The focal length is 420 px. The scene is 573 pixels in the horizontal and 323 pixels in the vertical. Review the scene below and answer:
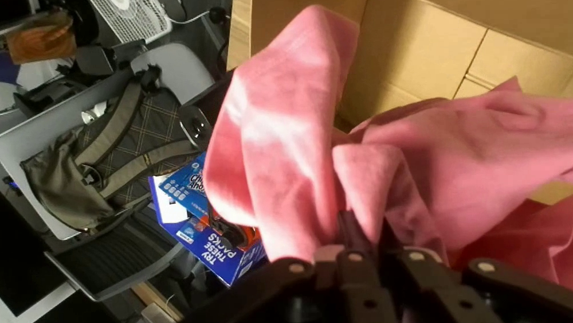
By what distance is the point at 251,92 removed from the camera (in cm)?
18.6

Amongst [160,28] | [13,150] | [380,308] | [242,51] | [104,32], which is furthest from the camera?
[104,32]

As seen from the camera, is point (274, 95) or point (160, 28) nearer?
point (274, 95)

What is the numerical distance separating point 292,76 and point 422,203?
0.251 feet

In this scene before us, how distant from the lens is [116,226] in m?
2.240

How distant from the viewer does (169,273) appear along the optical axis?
7.077 ft

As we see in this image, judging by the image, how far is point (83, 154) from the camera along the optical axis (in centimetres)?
145.2

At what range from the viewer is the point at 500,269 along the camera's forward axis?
11.8cm

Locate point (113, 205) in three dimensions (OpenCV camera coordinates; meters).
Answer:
(-0.631, 0.160, 1.527)

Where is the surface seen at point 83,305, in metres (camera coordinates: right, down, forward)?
(-1.191, 0.846, 2.428)

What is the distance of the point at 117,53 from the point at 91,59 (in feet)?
0.420

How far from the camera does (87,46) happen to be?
4.392ft

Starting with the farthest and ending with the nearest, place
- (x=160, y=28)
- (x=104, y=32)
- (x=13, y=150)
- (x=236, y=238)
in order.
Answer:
(x=104, y=32)
(x=160, y=28)
(x=13, y=150)
(x=236, y=238)

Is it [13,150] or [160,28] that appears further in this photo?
[160,28]

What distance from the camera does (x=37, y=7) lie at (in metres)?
2.559

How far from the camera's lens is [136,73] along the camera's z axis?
1.469 meters

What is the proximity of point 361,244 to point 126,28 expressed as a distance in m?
2.339

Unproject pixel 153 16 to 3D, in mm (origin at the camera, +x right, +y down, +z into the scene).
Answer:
(-630, -681, 2022)

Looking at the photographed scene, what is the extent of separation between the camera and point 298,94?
0.588 ft

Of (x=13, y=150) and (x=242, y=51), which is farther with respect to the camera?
(x=13, y=150)

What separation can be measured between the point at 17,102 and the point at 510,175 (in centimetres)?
224.5

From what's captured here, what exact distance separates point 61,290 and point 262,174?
9.012ft

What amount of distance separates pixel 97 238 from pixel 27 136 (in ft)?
3.005
